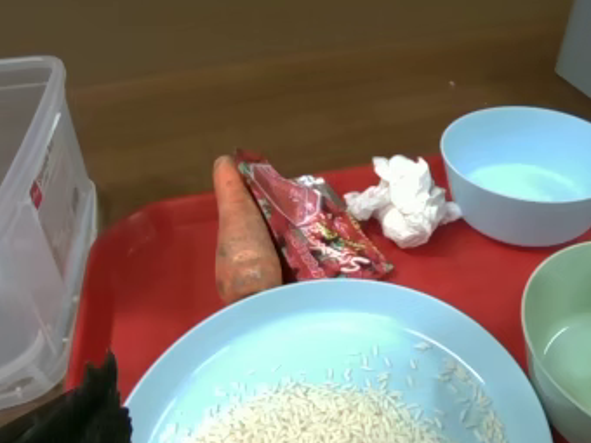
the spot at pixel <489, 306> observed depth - 30.8 cm
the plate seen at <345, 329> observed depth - 30.1 cm
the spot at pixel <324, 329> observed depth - 30.2 cm
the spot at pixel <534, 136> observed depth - 39.0 cm
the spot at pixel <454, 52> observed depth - 59.8 cm
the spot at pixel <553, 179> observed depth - 38.8 cm
